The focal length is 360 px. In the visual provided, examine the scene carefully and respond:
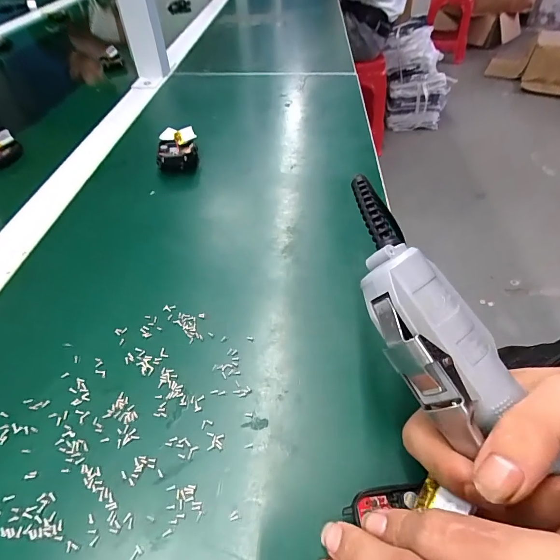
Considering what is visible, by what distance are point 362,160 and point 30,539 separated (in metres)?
0.412

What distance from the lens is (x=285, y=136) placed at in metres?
0.440

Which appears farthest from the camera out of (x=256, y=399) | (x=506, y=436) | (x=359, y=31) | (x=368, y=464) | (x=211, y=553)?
(x=359, y=31)

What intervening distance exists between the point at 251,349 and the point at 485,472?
138mm

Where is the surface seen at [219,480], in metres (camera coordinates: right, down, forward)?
(-0.030, 0.099, 0.179)

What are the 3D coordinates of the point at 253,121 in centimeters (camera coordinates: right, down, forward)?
(-3.4, -20.5, 46.9)

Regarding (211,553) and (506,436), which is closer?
(506,436)

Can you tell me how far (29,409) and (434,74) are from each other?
9.212 ft

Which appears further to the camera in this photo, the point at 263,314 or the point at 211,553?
the point at 263,314

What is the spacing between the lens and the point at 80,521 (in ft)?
0.545

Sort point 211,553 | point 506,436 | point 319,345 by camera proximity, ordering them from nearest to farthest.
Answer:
point 506,436 → point 211,553 → point 319,345

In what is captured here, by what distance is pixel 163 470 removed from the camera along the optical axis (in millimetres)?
181

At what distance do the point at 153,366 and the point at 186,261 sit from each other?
9.2 centimetres

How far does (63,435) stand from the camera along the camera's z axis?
19.3 cm

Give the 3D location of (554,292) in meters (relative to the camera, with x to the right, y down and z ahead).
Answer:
(0.939, 0.042, 1.237)

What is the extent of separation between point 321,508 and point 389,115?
2.492m

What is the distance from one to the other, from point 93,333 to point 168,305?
2.01 inches

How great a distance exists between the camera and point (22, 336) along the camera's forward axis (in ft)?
0.782

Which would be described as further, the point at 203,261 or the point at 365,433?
the point at 203,261

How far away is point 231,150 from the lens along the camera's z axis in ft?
1.328

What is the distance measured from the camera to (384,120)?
2.263 meters

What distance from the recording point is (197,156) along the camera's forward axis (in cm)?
38.3

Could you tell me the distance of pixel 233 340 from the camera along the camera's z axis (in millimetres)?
234
